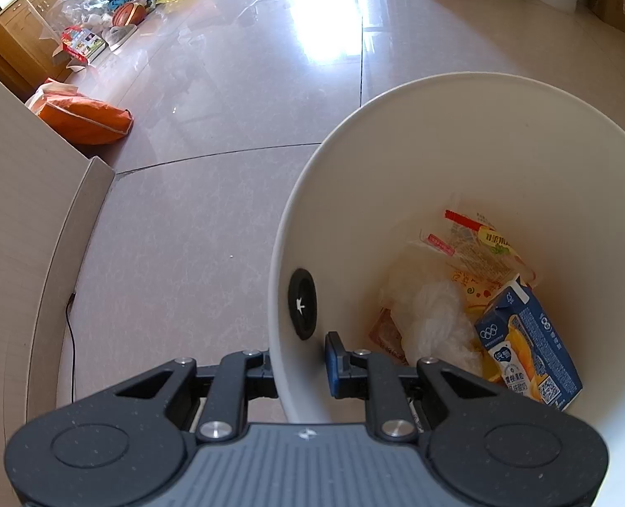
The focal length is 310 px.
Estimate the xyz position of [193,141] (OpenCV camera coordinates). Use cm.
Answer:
(-24.7, -23.5, 58.1)

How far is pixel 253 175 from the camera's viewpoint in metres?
0.496

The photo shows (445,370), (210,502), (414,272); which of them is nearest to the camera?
(210,502)

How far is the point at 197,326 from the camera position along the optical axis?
1.365 feet

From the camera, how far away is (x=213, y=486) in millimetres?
42

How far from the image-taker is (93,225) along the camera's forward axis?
0.578 m

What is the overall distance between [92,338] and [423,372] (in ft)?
1.969

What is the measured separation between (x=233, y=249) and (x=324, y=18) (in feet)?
2.337

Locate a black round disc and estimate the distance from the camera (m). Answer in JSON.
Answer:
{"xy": [302, 304], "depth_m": 0.129}

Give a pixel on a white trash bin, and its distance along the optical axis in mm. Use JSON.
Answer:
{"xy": [435, 110], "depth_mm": 159}

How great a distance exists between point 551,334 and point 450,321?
91 mm

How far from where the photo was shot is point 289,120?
1.735 feet

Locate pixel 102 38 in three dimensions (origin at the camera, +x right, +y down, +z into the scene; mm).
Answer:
(-1336, -1407, 1262)

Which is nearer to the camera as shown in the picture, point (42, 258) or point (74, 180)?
point (42, 258)

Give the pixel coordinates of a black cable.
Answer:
[73, 344]

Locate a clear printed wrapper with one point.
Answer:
(476, 244)

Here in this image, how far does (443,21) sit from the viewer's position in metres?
0.575

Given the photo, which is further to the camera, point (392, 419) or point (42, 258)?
point (42, 258)

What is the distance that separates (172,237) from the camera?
1.615 ft

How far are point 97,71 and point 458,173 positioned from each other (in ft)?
5.982

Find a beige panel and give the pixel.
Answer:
(20, 235)

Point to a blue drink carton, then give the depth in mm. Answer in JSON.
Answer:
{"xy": [526, 347], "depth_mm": 183}

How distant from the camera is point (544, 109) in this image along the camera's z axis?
13.1 cm
